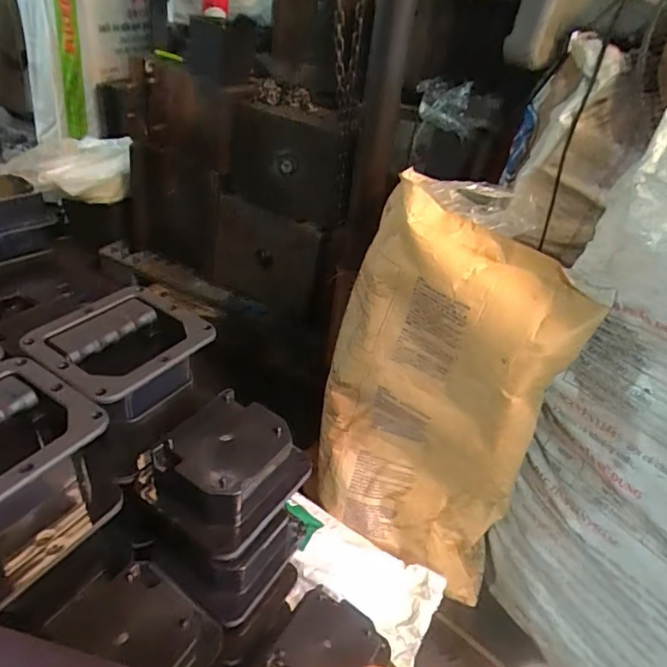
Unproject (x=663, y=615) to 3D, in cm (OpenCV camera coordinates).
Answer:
(41.2, 35.2, 64.0)

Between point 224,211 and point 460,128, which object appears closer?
point 460,128

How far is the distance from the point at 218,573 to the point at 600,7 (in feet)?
3.284

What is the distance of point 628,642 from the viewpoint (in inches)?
27.53

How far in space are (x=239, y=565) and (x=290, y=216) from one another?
96.3 centimetres

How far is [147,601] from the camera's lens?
1.627 ft

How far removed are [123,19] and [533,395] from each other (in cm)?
209.4

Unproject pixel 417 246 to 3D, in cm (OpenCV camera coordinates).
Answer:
(11.2, -11.6, 68.4)

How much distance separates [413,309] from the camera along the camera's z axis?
72.5 cm

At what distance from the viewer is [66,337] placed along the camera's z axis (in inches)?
20.30

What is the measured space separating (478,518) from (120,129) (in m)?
1.537

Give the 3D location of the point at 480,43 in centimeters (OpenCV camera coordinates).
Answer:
(29.6, -58.3, 102.8)

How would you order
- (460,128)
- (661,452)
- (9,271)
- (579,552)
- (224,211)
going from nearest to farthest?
(661,452)
(579,552)
(9,271)
(460,128)
(224,211)

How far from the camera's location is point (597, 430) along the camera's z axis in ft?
2.261

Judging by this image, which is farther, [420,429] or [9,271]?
[9,271]

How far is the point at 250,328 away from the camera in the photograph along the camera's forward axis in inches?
56.57

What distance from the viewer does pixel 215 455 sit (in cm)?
50.0

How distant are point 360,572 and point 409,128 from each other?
86.7cm

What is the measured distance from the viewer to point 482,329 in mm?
670

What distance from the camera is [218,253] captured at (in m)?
1.495

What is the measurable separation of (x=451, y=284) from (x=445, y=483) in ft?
1.203

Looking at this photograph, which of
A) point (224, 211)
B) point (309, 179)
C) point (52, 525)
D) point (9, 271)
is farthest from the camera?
point (224, 211)

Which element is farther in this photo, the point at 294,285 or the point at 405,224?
the point at 294,285
